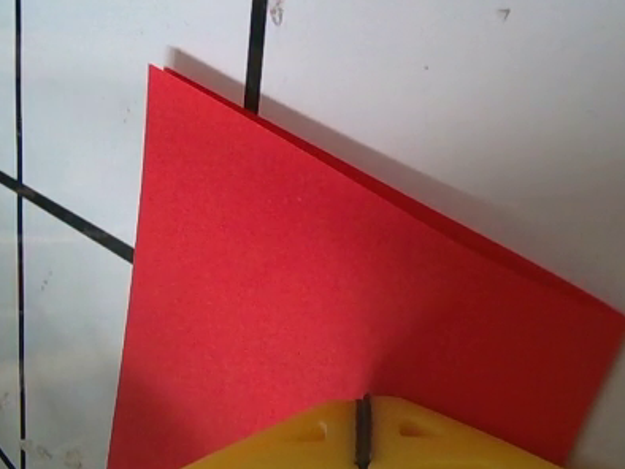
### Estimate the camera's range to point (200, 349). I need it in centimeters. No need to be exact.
It's about 13 centimeters away.

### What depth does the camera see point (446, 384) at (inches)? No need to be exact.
The depth is 3 inches.

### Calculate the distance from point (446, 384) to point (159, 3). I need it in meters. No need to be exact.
Estimated: 0.09 meters.

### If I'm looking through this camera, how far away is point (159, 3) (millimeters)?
Maybe 122 millimeters.

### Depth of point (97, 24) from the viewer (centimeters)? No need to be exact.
Looks like 14 centimeters.

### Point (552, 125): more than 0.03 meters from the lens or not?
yes

